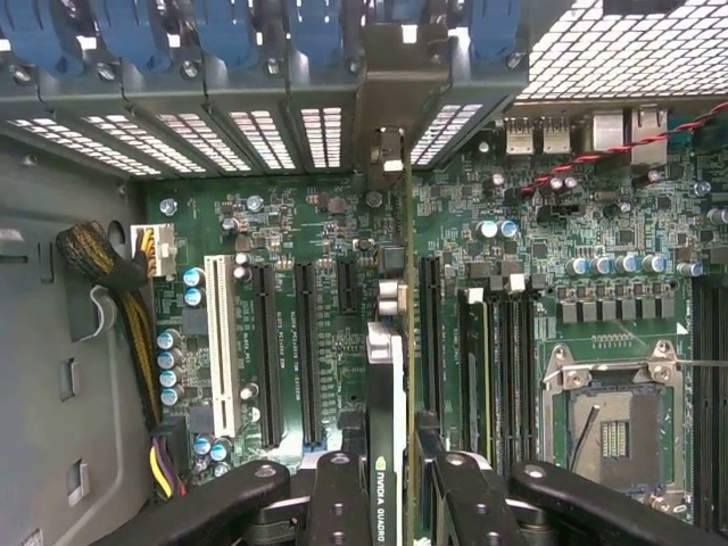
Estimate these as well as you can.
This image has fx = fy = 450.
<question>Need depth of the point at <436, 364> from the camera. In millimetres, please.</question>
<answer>approximately 225 mm</answer>
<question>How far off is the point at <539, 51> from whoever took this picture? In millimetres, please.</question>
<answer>approximately 142 mm</answer>
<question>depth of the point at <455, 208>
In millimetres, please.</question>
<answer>approximately 225 mm</answer>
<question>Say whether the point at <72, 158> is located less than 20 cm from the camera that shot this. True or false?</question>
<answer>true</answer>
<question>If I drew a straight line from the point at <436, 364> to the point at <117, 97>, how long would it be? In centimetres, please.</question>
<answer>approximately 17.5 cm</answer>
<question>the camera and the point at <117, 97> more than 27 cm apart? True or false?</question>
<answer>false</answer>
